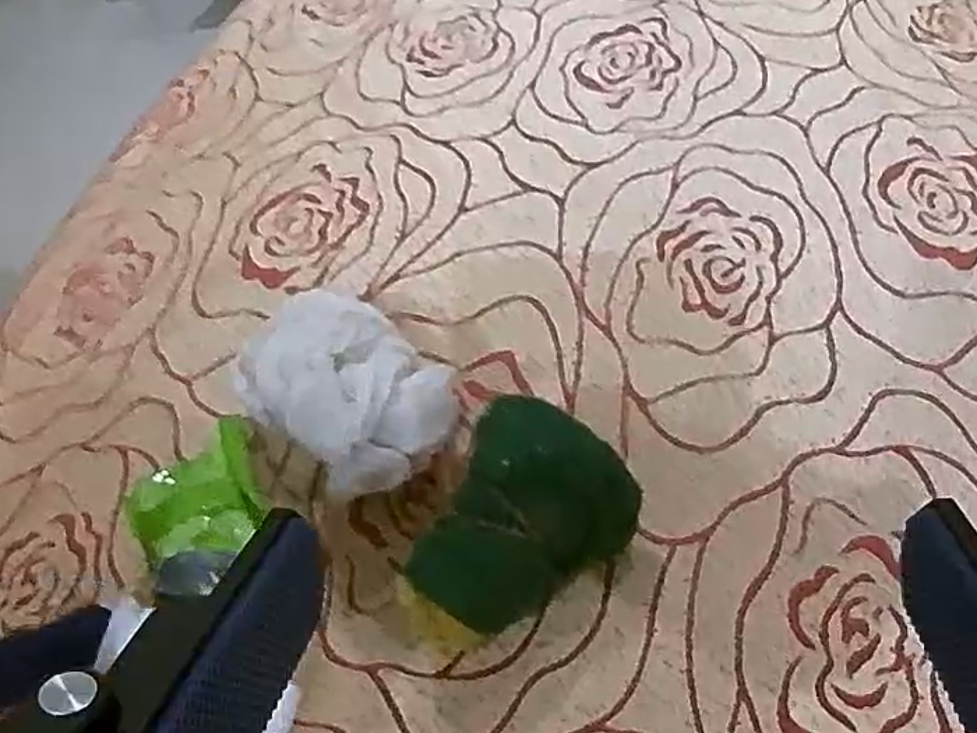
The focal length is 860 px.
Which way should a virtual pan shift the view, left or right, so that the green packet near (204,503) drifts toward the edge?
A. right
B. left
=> A
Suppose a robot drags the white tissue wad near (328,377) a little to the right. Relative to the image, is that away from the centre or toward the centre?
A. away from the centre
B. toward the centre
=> B
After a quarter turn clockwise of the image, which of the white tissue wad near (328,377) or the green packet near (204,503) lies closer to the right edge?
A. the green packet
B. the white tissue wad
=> B
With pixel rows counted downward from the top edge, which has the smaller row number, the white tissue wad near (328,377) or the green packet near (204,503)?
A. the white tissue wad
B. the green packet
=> A
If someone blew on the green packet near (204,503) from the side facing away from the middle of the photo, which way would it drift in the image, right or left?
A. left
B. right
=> B
